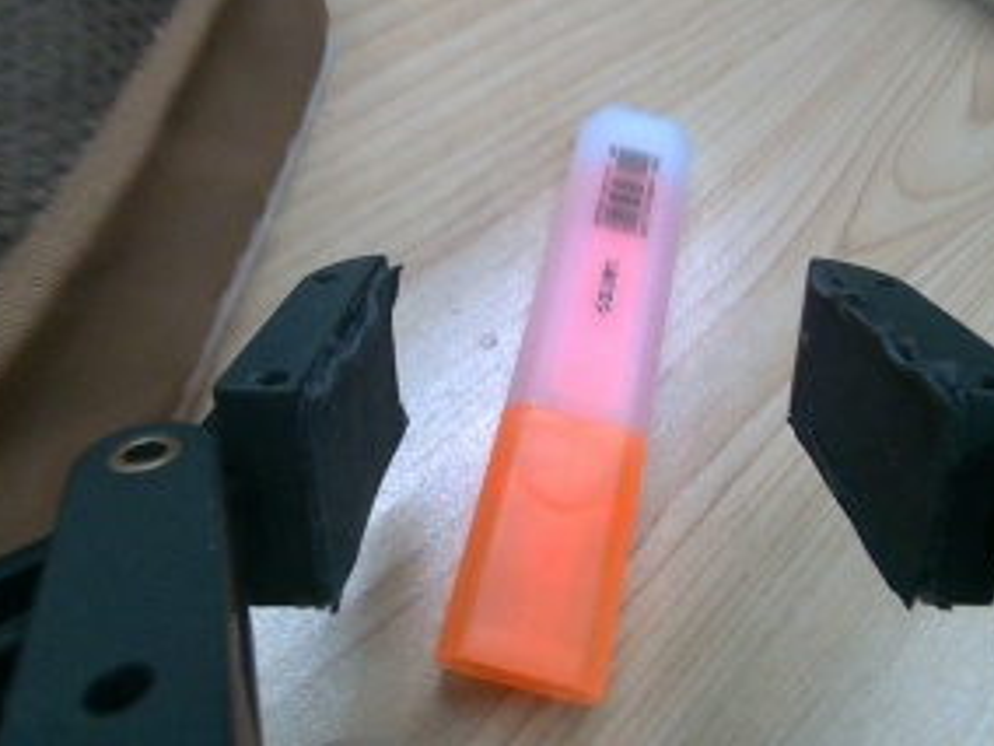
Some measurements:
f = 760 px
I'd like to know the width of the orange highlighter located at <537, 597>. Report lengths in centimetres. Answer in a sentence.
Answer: The real width of the orange highlighter located at <537, 597> is roughly 2.4 centimeters.
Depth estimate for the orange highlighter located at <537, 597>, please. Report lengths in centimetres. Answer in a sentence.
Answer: The photo places the orange highlighter located at <537, 597> at a depth of 11.0 centimeters.
